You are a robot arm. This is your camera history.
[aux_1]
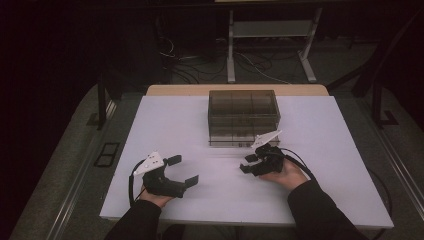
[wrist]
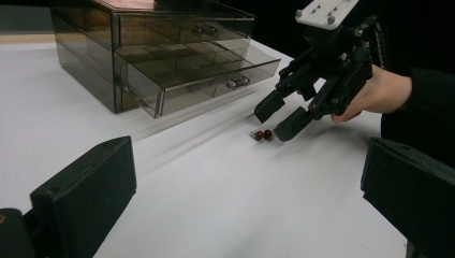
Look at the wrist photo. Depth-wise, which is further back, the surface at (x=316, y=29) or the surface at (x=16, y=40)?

Of the surface at (x=316, y=29) and the surface at (x=16, y=40), the one sitting further away is the surface at (x=16, y=40).

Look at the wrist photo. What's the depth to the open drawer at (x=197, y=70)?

From the lens, the open drawer at (x=197, y=70) is about 32.0 cm away.

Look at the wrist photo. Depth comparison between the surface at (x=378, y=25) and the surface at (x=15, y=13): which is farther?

Between the surface at (x=378, y=25) and the surface at (x=15, y=13), the one lying at greater depth is the surface at (x=15, y=13).

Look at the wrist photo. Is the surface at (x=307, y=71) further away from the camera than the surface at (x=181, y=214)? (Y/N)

Y.

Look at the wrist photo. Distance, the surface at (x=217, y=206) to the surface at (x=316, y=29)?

The actual distance between the surface at (x=217, y=206) and the surface at (x=316, y=29) is close to 21.2 cm.

